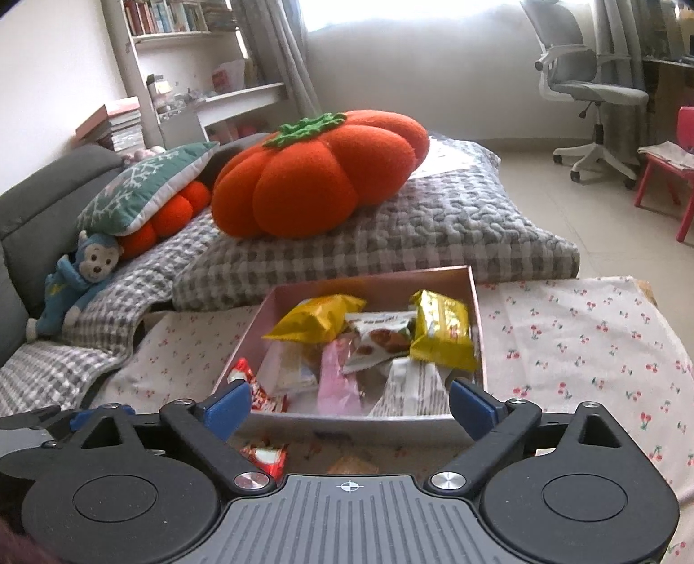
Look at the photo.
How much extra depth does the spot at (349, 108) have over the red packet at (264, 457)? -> approx. 69.6 inches
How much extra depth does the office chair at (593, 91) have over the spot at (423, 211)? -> approx. 22.8 inches
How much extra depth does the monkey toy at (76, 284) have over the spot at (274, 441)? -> approx. 11.1 inches
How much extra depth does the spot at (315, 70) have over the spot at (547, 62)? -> approx. 28.8 inches
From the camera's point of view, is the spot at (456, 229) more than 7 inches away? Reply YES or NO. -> YES
